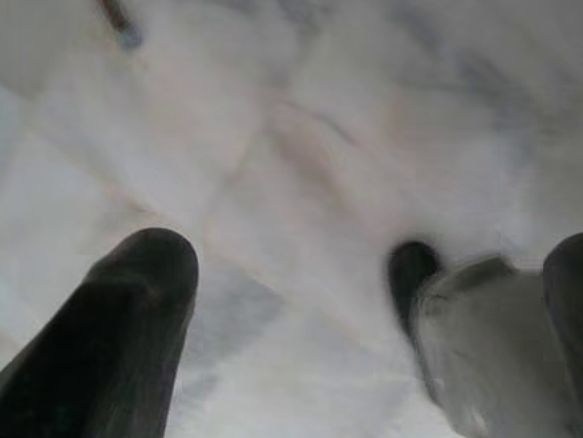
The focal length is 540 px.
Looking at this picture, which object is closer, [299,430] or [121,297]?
[121,297]

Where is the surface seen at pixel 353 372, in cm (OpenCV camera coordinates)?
(7.0, 17.0, 59.3)

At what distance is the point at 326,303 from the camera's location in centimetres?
59.7

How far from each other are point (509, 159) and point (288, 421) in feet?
1.236

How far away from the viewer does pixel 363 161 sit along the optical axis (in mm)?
585

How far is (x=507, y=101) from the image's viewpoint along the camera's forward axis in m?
0.554

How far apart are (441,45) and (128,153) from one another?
0.367 metres

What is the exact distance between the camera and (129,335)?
7.1 cm

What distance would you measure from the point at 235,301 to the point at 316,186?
0.523ft

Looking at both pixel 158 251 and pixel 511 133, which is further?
pixel 511 133

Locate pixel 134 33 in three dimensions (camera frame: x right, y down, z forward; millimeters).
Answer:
(-173, -206, 622)

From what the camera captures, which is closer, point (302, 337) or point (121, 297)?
point (121, 297)

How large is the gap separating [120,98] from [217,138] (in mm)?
123

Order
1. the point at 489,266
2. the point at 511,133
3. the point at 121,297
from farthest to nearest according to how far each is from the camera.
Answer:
the point at 511,133
the point at 489,266
the point at 121,297

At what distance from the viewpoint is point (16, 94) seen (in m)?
0.663

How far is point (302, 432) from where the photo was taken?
23.88 inches

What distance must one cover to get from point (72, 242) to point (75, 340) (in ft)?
2.065

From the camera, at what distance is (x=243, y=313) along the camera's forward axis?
61.6cm

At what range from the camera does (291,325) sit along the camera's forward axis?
0.605 meters

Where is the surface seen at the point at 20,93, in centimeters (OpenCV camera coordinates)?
(-31.5, -14.7, 66.2)

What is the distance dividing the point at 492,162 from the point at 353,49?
19.0 cm

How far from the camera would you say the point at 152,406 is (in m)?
0.078

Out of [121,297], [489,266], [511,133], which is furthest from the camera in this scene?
[511,133]
